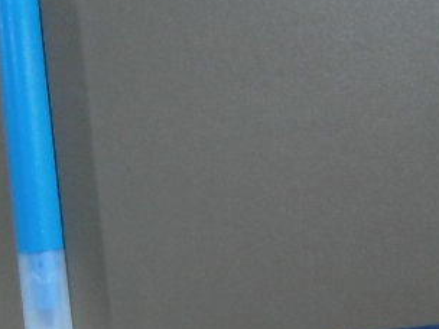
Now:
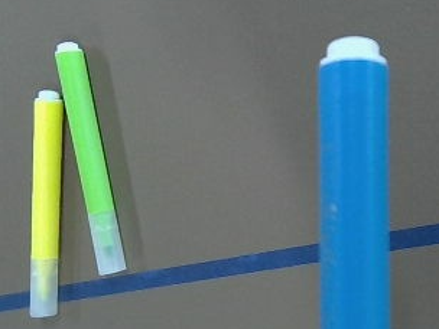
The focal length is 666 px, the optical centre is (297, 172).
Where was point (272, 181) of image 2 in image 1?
[139, 252]
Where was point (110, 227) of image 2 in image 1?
out of view
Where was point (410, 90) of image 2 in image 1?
[360, 132]
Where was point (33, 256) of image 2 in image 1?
out of view
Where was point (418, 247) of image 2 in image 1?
out of view
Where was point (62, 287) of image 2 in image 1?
out of view
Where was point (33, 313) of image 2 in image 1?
out of view
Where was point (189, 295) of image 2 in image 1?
out of view
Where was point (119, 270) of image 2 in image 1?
out of view
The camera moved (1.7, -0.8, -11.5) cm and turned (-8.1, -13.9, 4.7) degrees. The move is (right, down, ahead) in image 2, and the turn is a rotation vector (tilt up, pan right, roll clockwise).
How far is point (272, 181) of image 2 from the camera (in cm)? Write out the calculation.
Same point in image 1: (139, 252)
Lens distortion: small
Without the rotation = (139, 252) rotated by (8.1, 13.9, -4.7) degrees = (307, 162)
Disparity in x = 307 − 272 = 35 px
Pixels from centre = 307 − 297 = 10 px
Depth = (focal length × move right − pixels from centre × move ahead) ÷ disparity = (666 × 1.7 − 10 × (-11.5)) ÷ 35 = (1132.2 − (-115)) ÷ 35 = 1247.2 ÷ 35 = 35.6 cm
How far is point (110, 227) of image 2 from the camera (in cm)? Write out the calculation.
Same point in image 1: out of view, so can't triangulate
Depth by eye ≈ 37.8 cm
